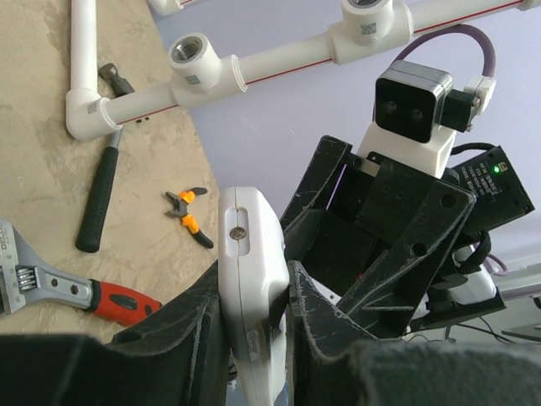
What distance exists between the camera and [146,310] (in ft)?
1.263

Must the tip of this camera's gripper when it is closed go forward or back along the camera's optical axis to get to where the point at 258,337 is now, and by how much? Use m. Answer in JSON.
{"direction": "back", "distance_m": 0.040}

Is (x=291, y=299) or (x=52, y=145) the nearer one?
(x=291, y=299)

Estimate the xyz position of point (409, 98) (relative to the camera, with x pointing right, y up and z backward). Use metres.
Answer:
(0.084, 0.063, -0.217)

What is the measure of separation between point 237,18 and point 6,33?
43.6 centimetres

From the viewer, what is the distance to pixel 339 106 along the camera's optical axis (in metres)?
0.708

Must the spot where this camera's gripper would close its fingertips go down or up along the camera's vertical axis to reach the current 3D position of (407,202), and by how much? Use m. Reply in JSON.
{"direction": "up", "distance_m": 0.026}

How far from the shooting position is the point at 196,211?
61.2 cm

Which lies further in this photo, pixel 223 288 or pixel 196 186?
pixel 196 186

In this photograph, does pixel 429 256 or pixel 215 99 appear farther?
pixel 215 99

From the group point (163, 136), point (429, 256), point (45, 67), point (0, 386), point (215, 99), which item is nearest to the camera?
point (0, 386)

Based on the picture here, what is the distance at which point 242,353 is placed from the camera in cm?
11.2

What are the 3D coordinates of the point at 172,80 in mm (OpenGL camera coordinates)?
(-86, 108, -324)

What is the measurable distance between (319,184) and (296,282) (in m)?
0.123

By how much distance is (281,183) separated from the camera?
781 millimetres

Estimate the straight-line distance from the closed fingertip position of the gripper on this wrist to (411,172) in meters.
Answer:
0.127

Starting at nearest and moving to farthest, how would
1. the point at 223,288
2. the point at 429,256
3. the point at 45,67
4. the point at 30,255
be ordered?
the point at 223,288 → the point at 429,256 → the point at 30,255 → the point at 45,67

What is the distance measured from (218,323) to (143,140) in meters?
0.447

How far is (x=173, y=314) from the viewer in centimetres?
9.1

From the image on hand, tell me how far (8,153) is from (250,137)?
497mm

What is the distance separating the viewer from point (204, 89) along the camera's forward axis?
0.318m

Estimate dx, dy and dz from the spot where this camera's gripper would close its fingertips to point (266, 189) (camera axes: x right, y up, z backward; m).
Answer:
(-0.004, 0.056, -0.641)

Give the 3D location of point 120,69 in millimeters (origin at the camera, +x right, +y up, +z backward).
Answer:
(-203, 181, -497)

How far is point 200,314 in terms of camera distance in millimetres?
91

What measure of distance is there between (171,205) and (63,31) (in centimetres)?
24.5

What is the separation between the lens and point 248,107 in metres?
0.732

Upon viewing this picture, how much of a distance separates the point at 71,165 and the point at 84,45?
137 mm
